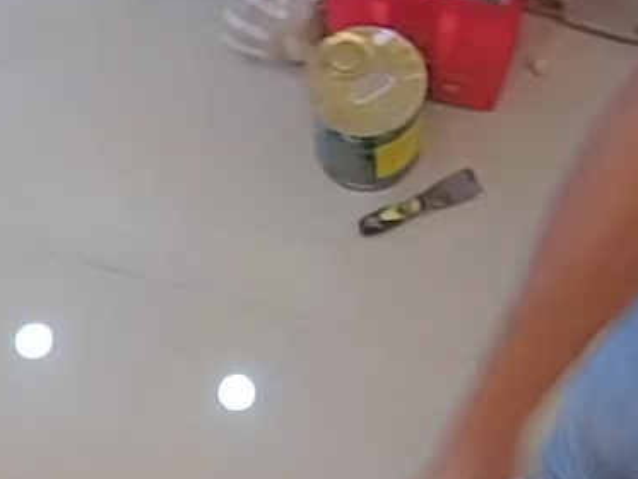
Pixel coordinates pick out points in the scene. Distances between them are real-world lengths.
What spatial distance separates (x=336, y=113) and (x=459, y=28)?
0.203m

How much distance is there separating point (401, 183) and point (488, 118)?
0.518 ft

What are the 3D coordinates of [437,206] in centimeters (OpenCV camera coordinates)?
(16.9, -4.7, 150.7)

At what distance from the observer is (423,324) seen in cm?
150.1

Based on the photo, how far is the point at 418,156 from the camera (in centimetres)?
151.3

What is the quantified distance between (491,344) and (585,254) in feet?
3.209

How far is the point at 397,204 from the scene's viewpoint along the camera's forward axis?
1.506 m

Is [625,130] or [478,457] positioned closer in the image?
[625,130]

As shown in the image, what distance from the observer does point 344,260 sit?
149.2 centimetres

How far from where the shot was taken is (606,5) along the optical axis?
1464 mm

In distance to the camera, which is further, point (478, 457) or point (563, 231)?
point (478, 457)

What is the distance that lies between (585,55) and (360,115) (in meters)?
0.381

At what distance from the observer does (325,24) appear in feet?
4.616

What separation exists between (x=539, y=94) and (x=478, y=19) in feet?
0.628

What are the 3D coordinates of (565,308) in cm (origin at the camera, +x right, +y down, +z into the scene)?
(13.1, 3.7, 55.8)

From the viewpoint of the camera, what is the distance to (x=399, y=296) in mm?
1499

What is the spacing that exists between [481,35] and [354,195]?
282mm

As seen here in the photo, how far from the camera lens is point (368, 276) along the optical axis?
149.5 centimetres

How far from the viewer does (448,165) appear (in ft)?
4.962

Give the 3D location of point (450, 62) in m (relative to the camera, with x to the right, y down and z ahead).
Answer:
(0.181, -0.242, 1.450)
